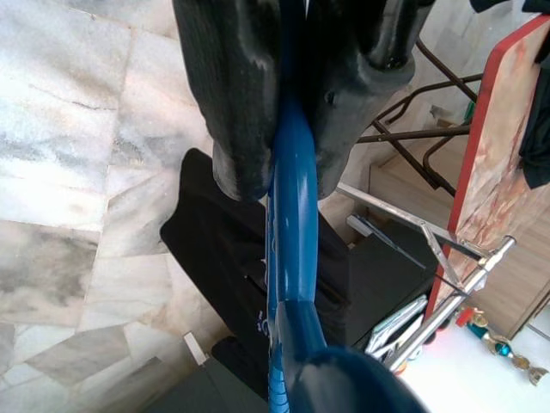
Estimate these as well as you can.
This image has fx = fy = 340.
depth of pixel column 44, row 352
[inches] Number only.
39.1

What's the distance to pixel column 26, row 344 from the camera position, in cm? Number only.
94.9

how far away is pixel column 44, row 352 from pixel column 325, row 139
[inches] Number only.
48.4

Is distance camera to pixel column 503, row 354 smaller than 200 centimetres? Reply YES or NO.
YES

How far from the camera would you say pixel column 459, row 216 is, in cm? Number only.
57.3

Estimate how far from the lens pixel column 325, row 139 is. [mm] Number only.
70

